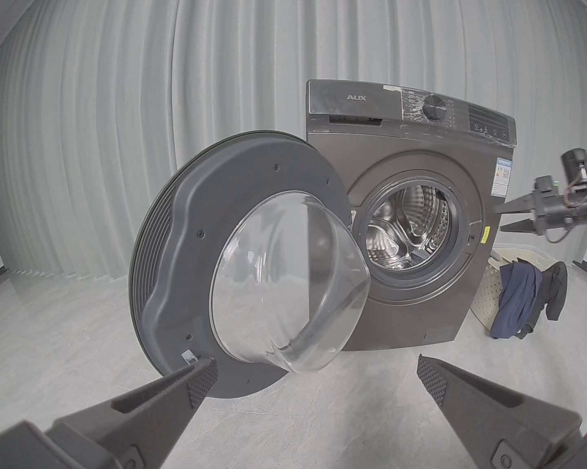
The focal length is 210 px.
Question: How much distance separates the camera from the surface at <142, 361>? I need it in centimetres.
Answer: The range from the camera to the surface at <142, 361> is 66.3 cm.

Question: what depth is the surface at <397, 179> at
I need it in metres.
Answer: In camera coordinates, the surface at <397, 179> has a depth of 0.480 m.

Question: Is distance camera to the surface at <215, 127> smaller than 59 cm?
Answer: no

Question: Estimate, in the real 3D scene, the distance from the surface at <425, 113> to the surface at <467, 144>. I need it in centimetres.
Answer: Measured in 3D, the distance from the surface at <425, 113> to the surface at <467, 144> is 14.2 cm.

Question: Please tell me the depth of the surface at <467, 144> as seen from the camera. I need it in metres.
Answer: The surface at <467, 144> is at a depth of 0.417 m.

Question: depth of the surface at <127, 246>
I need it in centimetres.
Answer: The camera sees the surface at <127, 246> at a depth of 118.6 cm.

